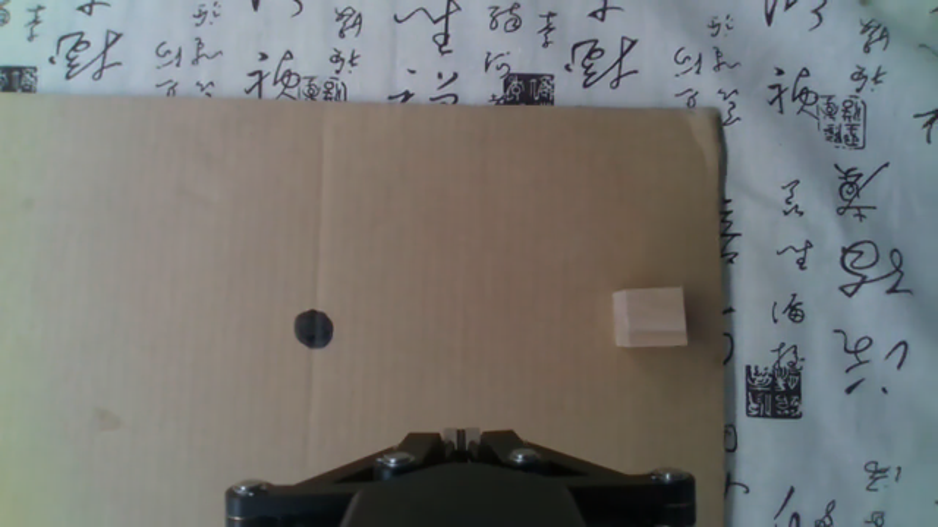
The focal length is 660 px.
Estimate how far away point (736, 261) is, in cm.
33.3
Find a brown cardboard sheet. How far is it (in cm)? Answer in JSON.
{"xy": [458, 226], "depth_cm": 32.7}
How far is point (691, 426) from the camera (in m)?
0.328
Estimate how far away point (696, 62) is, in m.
0.343
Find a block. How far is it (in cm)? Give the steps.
Position in the image: (647, 308)
Opposite edges: (614, 319), (684, 316)
Size in pixels = sqrt((684 - 614)**2 + (319 - 316)**2) = 70 px
Real size ~ 3.3 cm
Distance from the camera = focal length * real size / size in pixels = 660 * 3.3 / 70 = 31.1 cm
